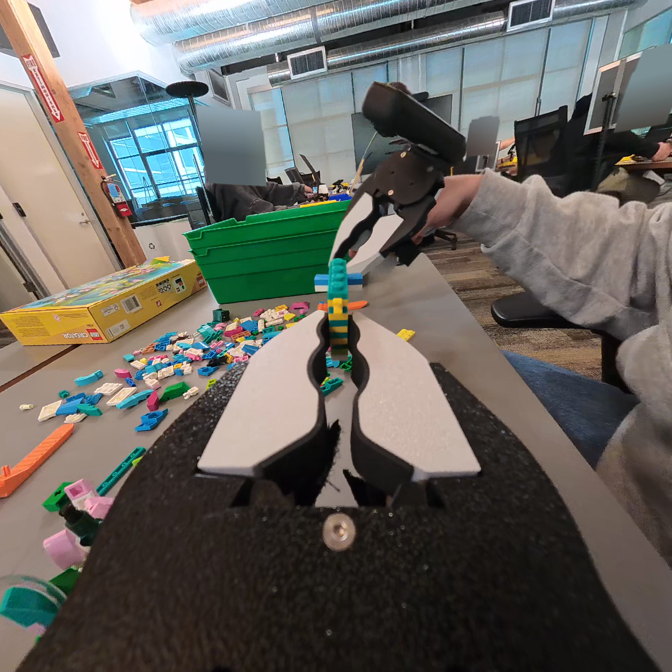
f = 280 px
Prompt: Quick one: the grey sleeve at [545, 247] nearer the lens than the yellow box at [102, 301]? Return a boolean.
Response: True

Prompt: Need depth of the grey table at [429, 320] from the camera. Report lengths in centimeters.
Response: Approx. 35.1cm

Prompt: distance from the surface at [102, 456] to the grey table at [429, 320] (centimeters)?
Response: Approx. 34.9cm

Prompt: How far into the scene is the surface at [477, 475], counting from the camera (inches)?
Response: Approx. 2.5in

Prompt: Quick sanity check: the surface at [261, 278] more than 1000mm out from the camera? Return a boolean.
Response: False

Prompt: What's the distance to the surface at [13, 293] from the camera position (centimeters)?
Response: Approx. 338.5cm

